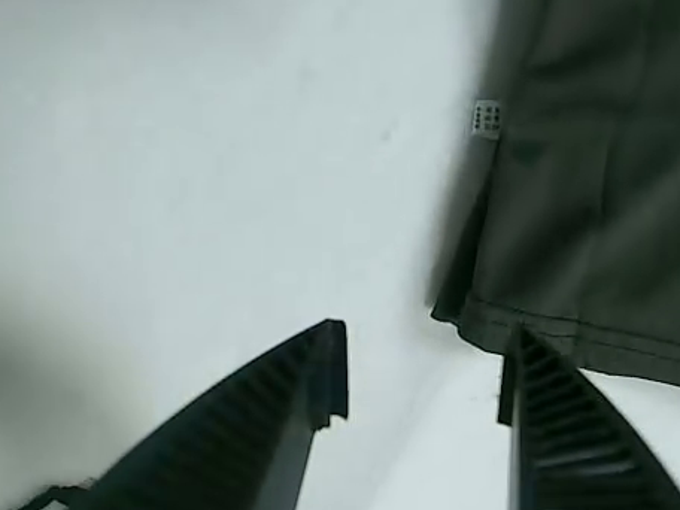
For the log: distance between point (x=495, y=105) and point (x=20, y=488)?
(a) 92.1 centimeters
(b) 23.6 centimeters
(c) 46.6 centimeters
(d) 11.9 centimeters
b

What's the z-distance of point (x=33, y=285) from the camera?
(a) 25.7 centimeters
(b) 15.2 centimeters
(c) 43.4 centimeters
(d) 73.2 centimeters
a

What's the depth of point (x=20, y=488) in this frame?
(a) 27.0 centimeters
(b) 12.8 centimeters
a

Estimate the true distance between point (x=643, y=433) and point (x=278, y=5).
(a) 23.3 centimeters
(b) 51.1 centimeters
a

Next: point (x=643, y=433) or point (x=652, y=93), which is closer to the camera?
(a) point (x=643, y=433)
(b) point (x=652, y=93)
b

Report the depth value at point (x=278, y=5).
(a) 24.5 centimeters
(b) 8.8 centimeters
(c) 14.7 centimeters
a

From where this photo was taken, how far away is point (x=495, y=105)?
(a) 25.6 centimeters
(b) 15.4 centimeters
a

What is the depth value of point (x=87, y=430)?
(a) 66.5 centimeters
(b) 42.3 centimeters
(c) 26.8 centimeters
c

